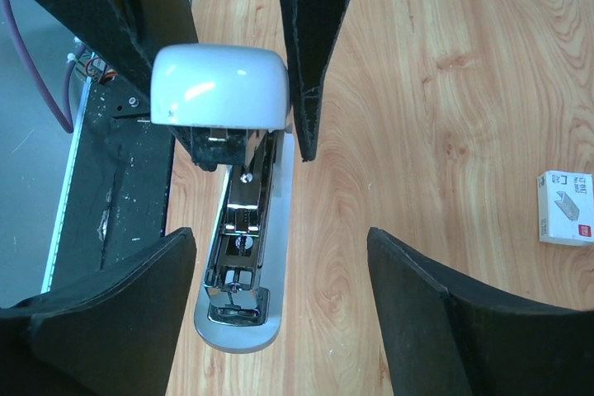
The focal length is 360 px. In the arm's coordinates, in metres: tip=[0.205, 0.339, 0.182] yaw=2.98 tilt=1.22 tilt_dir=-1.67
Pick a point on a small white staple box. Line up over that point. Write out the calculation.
Small white staple box: at (565, 187)
Spot straight below the gripper: (266, 238)
Error right in the image ≈ 0.198 m
Error up in the image ≈ 0.061 m
Image right, in the arm's axes = (cos(yaw), sin(yaw)) = (cos(2.98), sin(2.98)) = (-0.987, 0.161)
Image up, in the arm's axes = (-sin(yaw), cos(yaw)) = (-0.161, -0.987)
Move = error right × image right + error up × image up = 0.198 × (-0.987, 0.161) + 0.061 × (-0.161, -0.987) = (-0.205, -0.028) m
Goal = tip + move = (0.205, 0.339) + (-0.205, -0.028) = (0.000, 0.311) m
Distance to move = √((-0.205)² + (-0.028)²) = 0.207 m
Lined up to begin with (within 0.02 m)? 0.207 ≥ 0.02, so no
